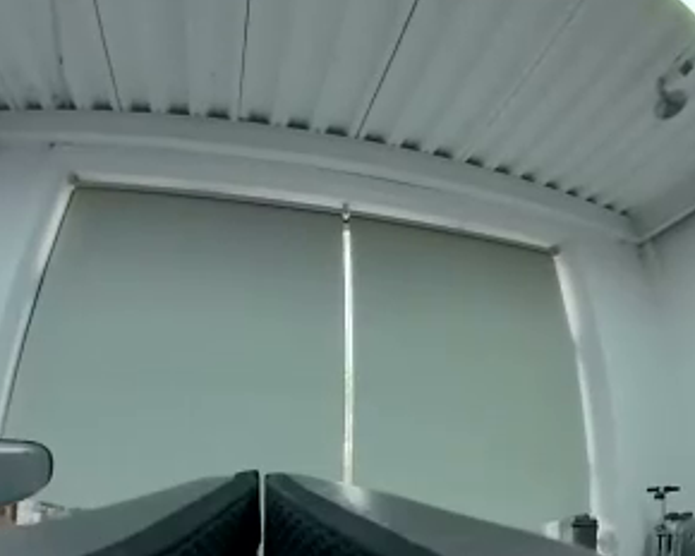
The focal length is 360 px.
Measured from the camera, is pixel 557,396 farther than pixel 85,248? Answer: yes
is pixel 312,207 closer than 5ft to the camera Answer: no
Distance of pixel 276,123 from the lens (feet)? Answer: 6.9
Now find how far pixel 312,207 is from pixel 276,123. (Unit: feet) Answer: 1.9
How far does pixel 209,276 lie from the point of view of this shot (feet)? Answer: 6.3
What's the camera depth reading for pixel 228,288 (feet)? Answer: 6.3
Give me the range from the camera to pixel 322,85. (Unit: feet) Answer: 6.2
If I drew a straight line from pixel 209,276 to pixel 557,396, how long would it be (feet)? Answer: 7.9
